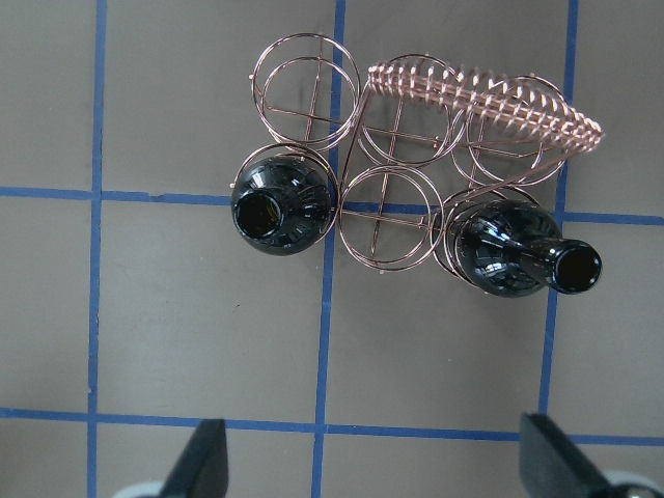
(1) Now find how far the surface at (417, 324) is from the surface at (65, 38). Answer in cm.
Solution: 46.5 centimetres
(2) In this picture, how far from the camera is the surface at (348, 468) (cm)?
Solution: 51.8 centimetres
(3) What is the depth value of the surface at (54, 226) (cm)?
Solution: 49.9 centimetres
(4) How far apart, point to point, are the surface at (170, 55) and the surface at (148, 237) (cm)?
Solution: 18.7 centimetres
(5) how far the surface at (419, 481) from the surface at (54, 226)
Answer in cm.
Solution: 47.4 centimetres
(6) What's the distance to the surface at (148, 237) from the camera position (cm)?
Solution: 50.0 centimetres
(7) Range to the surface at (170, 55) (cm)?
Solution: 48.6 centimetres
